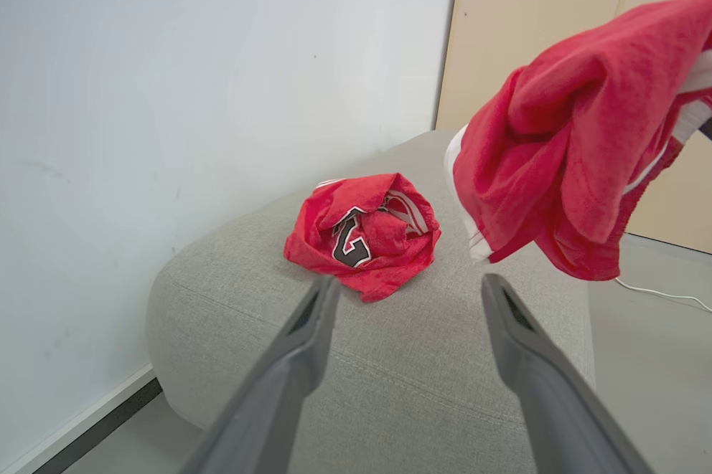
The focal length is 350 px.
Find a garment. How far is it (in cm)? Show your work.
Pixel: (364, 236)
Edges: (308, 197), (429, 264)
Span in pixels = √((429 − 308)² + (264 − 197)²) = 138 px
Physical span ≈ 16.4 cm
Depth = focal length × physical span ÷ span in pixels = 350 × 16.4 ÷ 138 = 41.6 cm
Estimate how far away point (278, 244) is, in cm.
45.5
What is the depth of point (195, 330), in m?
0.402
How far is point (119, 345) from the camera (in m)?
0.541
